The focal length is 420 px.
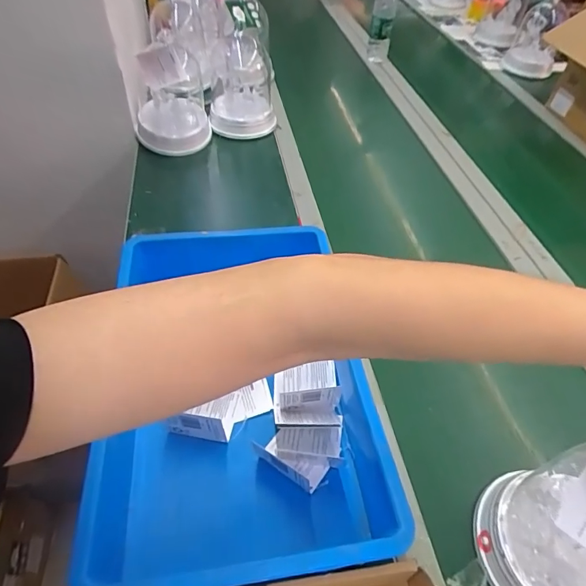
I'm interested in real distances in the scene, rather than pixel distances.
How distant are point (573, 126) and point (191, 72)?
3.066 feet

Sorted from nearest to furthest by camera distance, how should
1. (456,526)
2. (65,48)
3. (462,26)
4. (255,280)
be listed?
(255,280) < (456,526) < (65,48) < (462,26)

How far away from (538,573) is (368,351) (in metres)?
0.323

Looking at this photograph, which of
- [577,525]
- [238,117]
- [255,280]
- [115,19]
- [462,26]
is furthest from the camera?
[462,26]

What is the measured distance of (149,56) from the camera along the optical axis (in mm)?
739

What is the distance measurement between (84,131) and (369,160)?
1163mm

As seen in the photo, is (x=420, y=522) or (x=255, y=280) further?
(x=420, y=522)

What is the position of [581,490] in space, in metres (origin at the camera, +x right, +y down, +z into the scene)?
(0.205, 0.140, 0.301)

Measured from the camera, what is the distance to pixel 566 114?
42.39 inches

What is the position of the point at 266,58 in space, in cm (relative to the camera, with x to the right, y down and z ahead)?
(-6.3, -55.5, 100.2)

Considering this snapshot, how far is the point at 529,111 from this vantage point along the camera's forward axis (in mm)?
1213

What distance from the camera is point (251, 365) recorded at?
0.223 m

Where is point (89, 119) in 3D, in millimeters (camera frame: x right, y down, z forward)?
(-390, -333, 810)

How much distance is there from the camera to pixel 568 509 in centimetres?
29.8

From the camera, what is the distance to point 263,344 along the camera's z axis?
0.722 feet

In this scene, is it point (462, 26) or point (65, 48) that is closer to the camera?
point (65, 48)

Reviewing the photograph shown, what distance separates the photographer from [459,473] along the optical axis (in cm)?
56.0

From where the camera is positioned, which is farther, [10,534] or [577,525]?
[10,534]

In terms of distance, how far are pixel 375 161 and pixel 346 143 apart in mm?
150

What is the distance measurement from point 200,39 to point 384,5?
20.45 inches

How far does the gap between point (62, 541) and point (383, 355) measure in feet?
3.957

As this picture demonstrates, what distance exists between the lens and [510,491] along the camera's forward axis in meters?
0.439

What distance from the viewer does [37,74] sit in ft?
2.443
